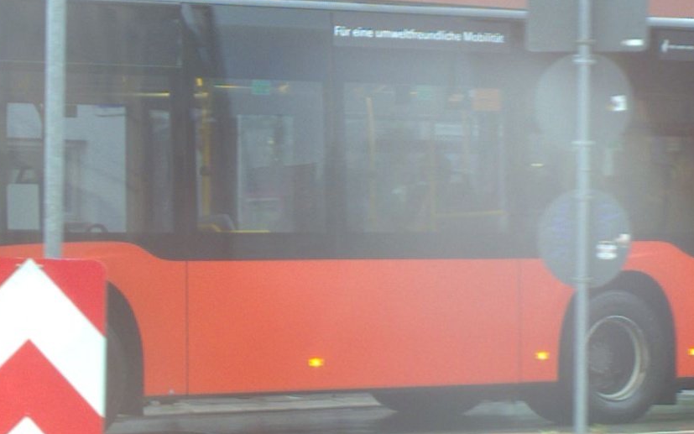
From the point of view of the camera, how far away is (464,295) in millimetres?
19148

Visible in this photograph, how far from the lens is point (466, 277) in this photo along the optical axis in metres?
19.2

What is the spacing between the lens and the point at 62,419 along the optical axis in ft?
29.7

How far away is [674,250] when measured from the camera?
66.3 feet
